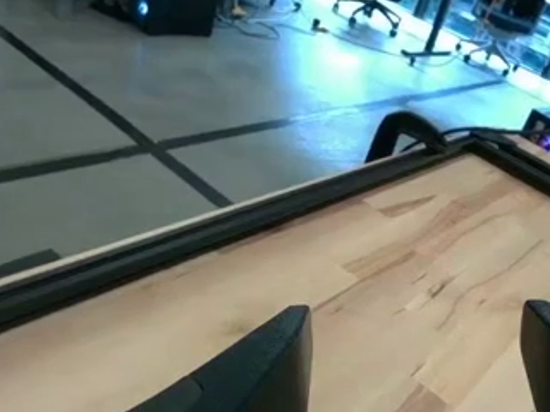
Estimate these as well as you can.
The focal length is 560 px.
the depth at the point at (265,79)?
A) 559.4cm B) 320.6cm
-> B)
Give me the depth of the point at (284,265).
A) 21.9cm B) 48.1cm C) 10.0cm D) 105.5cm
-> B)
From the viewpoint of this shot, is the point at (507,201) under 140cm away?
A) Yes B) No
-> A)
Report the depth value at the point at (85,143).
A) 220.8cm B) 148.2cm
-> A)
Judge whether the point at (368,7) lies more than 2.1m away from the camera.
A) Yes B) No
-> A)
